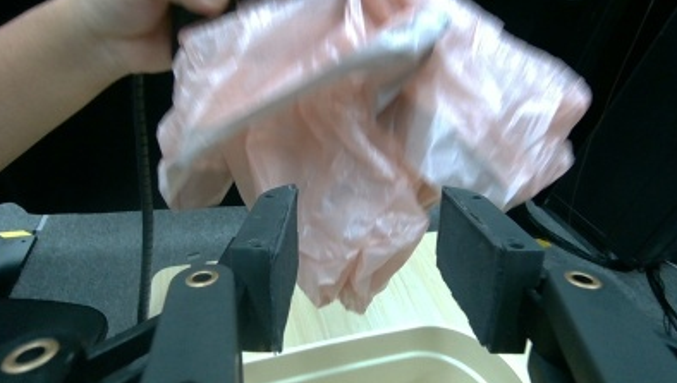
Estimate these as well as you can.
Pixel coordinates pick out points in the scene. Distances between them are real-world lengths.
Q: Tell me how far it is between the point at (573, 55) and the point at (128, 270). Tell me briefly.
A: About 1.76m, straight-line.
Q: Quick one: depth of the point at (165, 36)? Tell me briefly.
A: Approximately 0.26m.
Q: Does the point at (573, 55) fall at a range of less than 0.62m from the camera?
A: no
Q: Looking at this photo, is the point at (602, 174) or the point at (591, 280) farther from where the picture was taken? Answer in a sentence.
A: My answer is the point at (602, 174).
